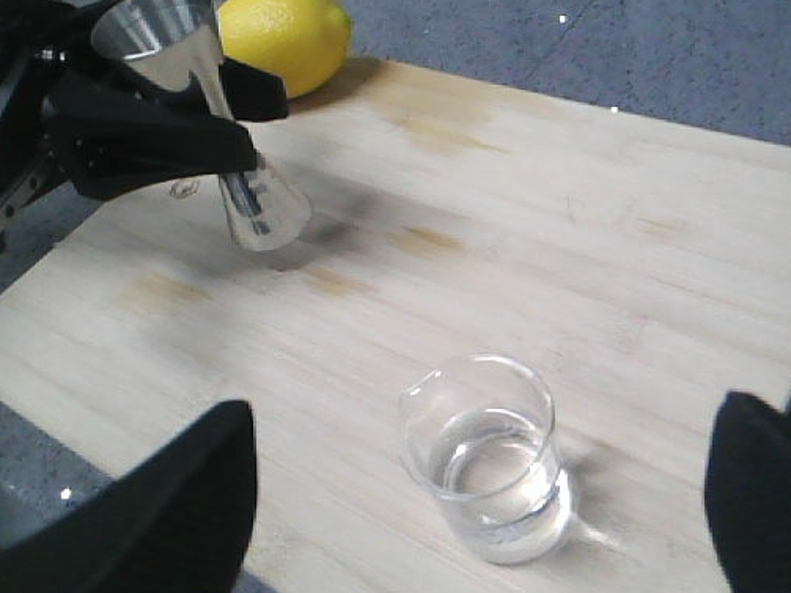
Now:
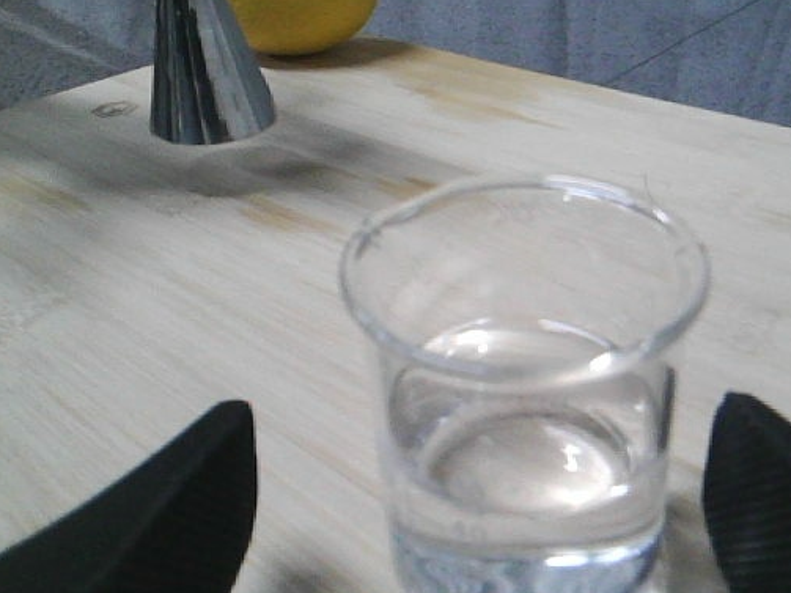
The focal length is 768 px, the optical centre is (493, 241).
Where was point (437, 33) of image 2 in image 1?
[399, 13]
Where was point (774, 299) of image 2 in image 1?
[645, 306]
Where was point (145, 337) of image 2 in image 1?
[284, 399]
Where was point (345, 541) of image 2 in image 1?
[425, 513]
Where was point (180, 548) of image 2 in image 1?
on the gripper
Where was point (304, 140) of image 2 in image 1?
[329, 199]
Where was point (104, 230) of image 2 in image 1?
[227, 315]
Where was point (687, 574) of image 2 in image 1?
[588, 502]
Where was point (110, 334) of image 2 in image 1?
[264, 400]
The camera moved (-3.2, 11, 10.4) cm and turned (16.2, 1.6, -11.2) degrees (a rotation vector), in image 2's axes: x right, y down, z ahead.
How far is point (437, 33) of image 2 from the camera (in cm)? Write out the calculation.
Same point in image 1: (399, 13)
Lens distortion: small
Without the rotation = (399, 13) rotated by (-16.2, -1.6, 11.2) degrees = (405, 220)
Shift in y = 220 - 33 = 187 px
Pixels from centre = 220 - 241 = -21 px
Depth = (focal length * move down - pixels from centre * move ahead) / shift = (768 * 11 - (-21) * 10.4) / 187 = (8448 - (-218.4)) / 187 = 8666.4 / 187 = 46.3 cm
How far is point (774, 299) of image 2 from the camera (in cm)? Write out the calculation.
Same point in image 1: (645, 306)
Lens distortion: small
Without the rotation = (645, 306) rotated by (-16.2, -1.6, 11.2) degrees = (594, 563)
Shift in y = 563 - 299 = 264 px
Pixels from centre = 563 - 241 = 322 px
Depth = (focal length * move down - pixels from centre * move ahead) / shift = (768 * 11 - 322 * 10.4) / 264 = (8448 - 3348.8) / 264 = 5099.2 / 264 = 19.3 cm
